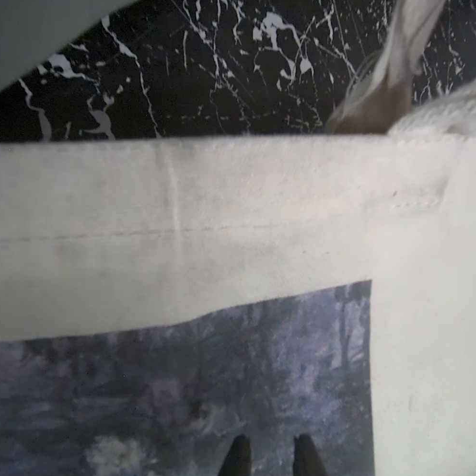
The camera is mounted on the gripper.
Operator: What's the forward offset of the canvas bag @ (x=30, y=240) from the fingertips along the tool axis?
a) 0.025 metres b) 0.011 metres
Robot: a
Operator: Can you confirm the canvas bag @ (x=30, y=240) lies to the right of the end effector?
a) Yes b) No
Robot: b
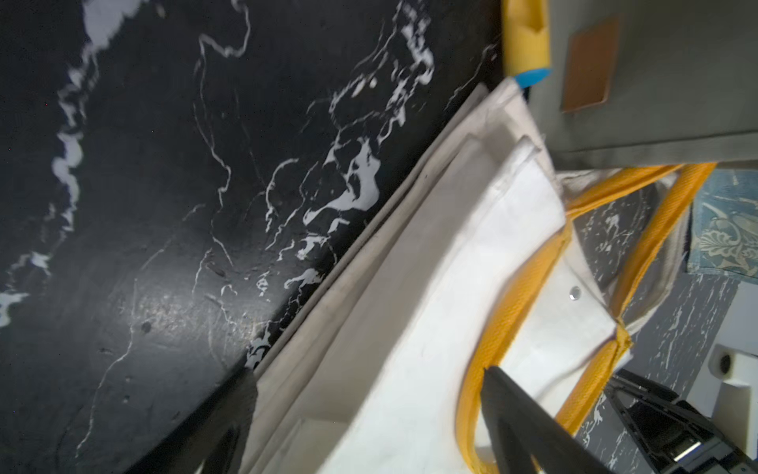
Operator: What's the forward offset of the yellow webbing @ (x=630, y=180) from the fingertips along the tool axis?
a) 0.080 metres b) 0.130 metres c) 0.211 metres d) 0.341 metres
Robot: b
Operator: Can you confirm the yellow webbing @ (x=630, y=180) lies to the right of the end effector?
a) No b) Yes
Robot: b
